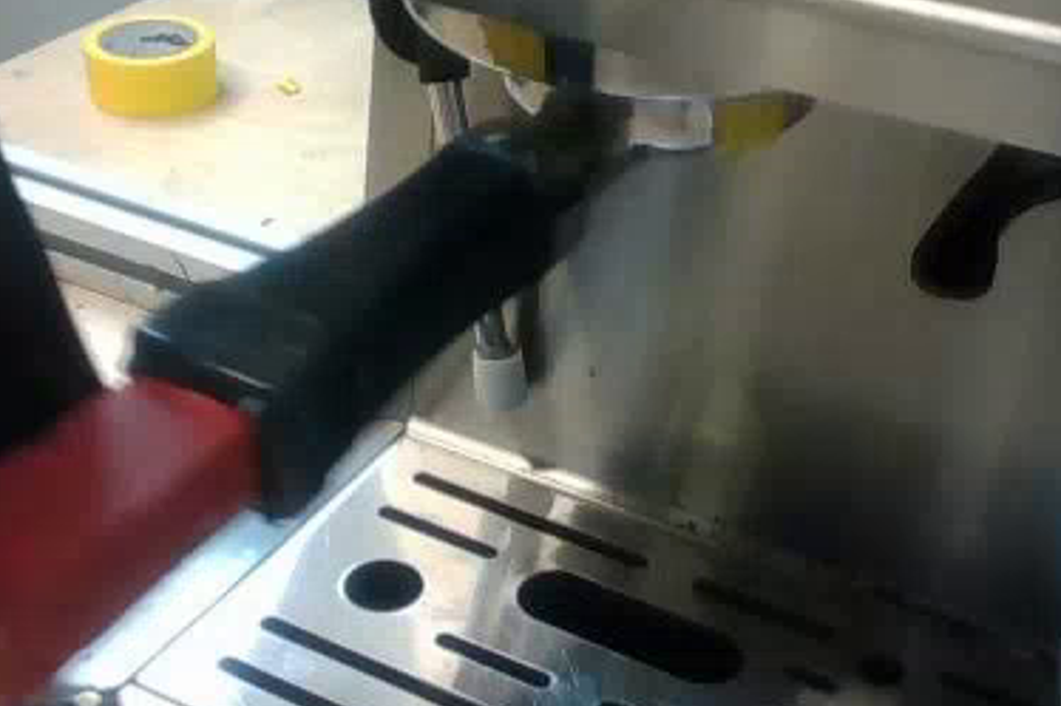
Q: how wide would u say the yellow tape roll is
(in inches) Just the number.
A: 2.1
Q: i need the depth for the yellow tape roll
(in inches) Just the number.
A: 28.5
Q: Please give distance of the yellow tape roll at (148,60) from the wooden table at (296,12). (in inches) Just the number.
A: 5.0
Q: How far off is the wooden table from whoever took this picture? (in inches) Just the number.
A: 32.8
